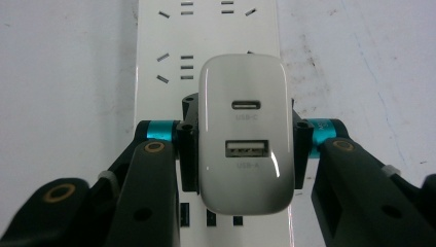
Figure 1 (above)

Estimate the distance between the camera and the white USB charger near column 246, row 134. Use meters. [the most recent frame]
0.079

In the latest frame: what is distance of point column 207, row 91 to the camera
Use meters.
0.082

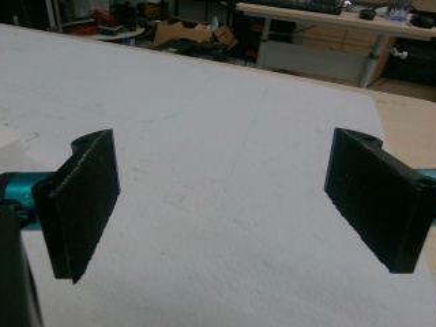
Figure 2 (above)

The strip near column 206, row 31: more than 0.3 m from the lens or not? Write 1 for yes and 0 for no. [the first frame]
0

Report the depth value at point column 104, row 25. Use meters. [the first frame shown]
0.169

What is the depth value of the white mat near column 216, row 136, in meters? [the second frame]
0.257

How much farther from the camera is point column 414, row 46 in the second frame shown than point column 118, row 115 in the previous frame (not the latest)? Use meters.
1.935

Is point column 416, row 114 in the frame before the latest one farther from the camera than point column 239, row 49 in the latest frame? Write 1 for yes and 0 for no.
0

